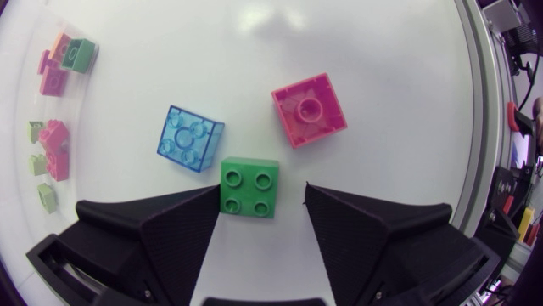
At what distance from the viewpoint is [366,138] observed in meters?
0.116

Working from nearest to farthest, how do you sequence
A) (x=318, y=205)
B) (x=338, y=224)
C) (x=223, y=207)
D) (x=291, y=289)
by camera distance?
(x=338, y=224) → (x=318, y=205) → (x=223, y=207) → (x=291, y=289)

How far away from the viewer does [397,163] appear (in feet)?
0.379

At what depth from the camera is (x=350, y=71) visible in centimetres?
11.4

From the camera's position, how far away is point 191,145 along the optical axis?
0.340ft

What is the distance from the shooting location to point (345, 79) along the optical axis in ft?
0.377

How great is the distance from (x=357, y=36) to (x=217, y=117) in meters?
0.114

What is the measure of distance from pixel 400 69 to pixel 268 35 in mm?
101

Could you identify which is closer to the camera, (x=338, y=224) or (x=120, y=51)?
(x=338, y=224)

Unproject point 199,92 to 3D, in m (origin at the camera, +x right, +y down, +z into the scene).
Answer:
(-0.042, -0.031, 0.120)

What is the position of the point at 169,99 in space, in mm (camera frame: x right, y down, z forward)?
(-66, -27, 121)

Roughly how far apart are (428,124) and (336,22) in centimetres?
10.7

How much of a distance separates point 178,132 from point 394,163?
0.481 ft

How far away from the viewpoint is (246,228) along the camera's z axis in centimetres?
12.3

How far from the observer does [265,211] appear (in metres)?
0.101

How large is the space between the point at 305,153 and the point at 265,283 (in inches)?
4.40

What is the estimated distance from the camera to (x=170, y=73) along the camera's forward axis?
0.120 meters

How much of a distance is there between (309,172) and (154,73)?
13.0 centimetres

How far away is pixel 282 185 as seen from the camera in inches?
4.73

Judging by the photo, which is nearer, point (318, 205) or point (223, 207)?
point (318, 205)

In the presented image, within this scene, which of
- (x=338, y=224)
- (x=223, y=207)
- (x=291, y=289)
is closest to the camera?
(x=338, y=224)

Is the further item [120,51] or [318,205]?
[120,51]

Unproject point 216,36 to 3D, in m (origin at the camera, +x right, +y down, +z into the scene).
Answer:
(-0.032, -0.070, 0.118)
